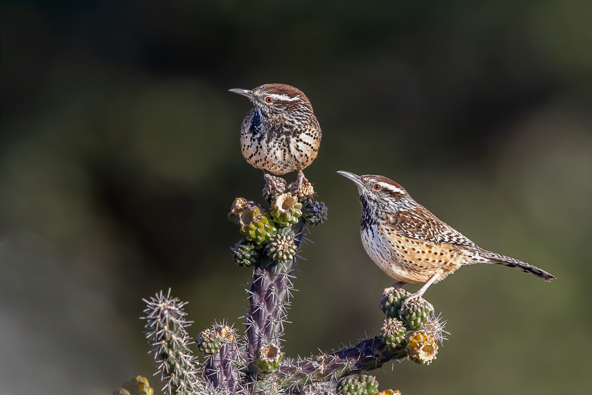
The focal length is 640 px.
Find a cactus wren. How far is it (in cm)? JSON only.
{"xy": [415, 237], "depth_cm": 49.7}
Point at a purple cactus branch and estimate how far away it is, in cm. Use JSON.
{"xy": [270, 297], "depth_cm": 45.9}
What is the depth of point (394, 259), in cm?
48.8
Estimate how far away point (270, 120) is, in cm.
53.6
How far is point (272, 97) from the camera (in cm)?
53.9
